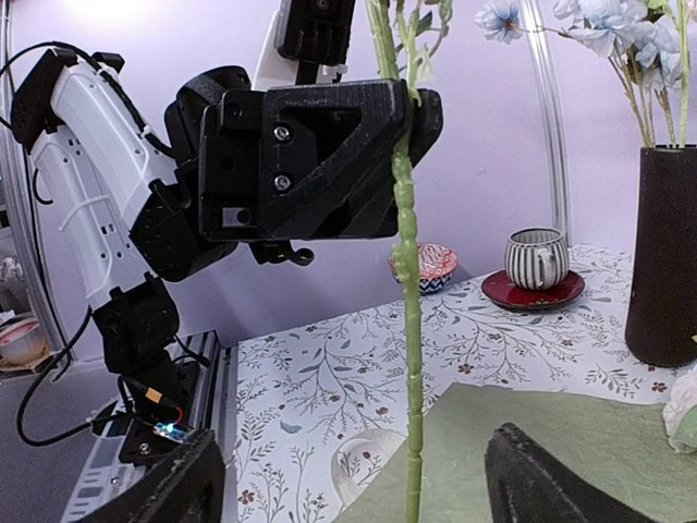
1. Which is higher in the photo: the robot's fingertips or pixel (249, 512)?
the robot's fingertips
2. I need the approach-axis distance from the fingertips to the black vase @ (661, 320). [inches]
about 6 in
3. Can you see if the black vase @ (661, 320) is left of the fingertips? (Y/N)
N
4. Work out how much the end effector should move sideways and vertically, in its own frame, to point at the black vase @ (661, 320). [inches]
right 12 in; down 3 in
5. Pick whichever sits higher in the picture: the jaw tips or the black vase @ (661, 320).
the black vase @ (661, 320)
